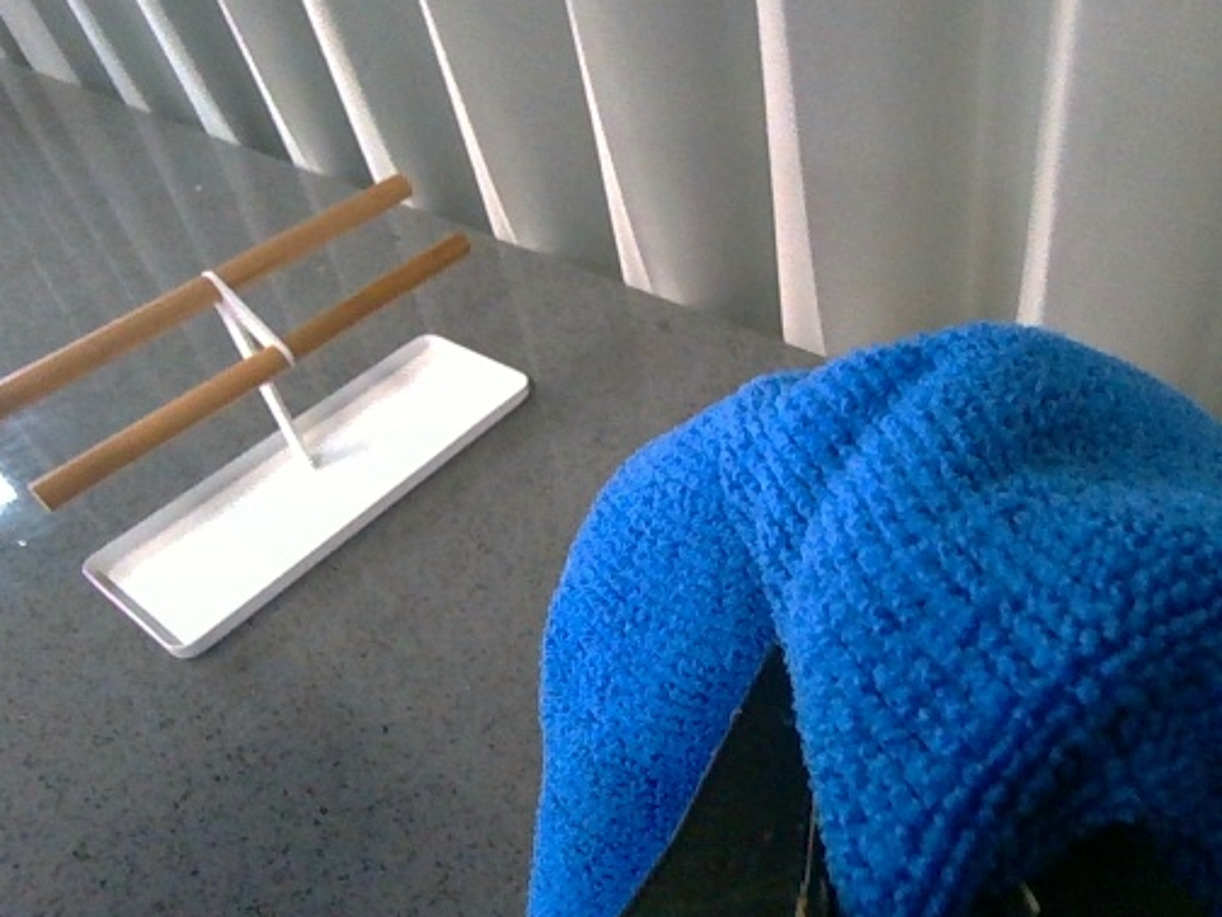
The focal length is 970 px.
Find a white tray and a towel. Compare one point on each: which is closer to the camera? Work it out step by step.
White tray: pixel (231, 542), depth ~ 54.7 cm
Towel: pixel (1060, 612), depth ~ 6.4 cm
Comparison: 6.4 < 54.7
Answer: towel
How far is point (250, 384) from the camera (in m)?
0.485
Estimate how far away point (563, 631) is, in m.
0.120
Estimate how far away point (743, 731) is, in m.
0.072
